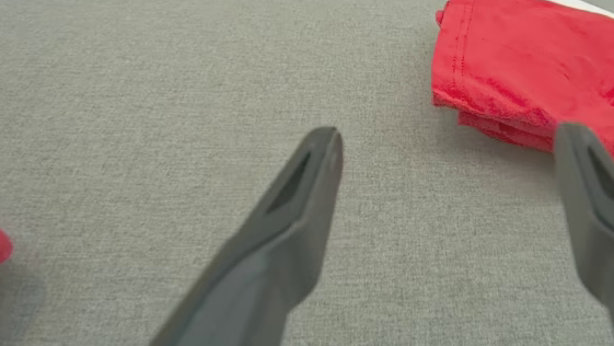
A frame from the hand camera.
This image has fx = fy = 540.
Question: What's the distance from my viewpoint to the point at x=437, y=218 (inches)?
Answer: approx. 10.4 in

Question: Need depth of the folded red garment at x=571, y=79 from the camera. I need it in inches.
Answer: approx. 11.3 in

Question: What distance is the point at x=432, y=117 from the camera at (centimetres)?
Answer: approx. 31.4 cm

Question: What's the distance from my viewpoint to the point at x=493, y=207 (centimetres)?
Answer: approx. 26.6 cm

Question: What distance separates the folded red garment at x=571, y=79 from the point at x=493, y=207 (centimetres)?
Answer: approx. 9.4 cm

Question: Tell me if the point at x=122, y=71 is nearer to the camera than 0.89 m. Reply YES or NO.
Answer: YES

